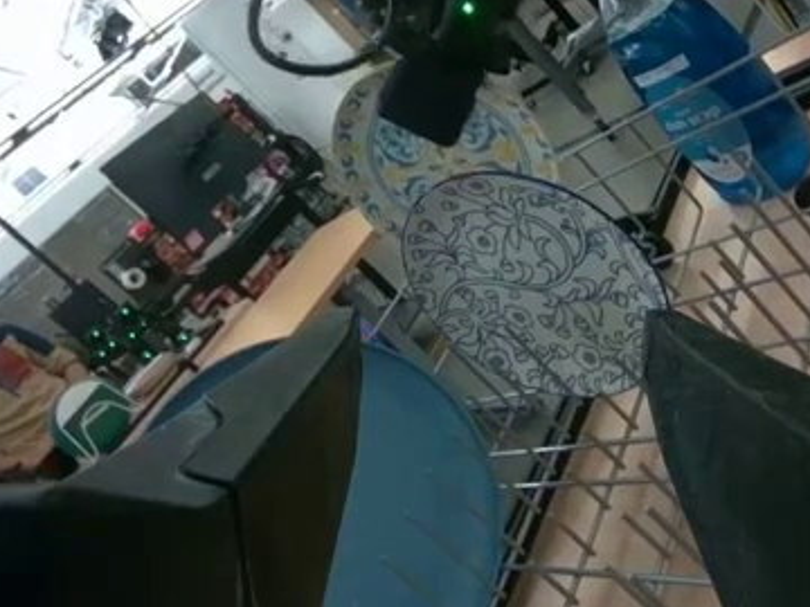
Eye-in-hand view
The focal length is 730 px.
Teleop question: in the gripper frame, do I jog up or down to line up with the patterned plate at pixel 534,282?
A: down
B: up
A
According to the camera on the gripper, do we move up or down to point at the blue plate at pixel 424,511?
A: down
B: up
A
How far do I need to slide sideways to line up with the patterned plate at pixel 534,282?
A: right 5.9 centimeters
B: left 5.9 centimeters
A
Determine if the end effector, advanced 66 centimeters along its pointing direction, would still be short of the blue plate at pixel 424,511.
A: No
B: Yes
A
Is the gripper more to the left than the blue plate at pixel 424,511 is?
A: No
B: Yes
A
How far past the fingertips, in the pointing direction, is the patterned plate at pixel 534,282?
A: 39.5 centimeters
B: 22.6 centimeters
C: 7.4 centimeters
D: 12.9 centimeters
A
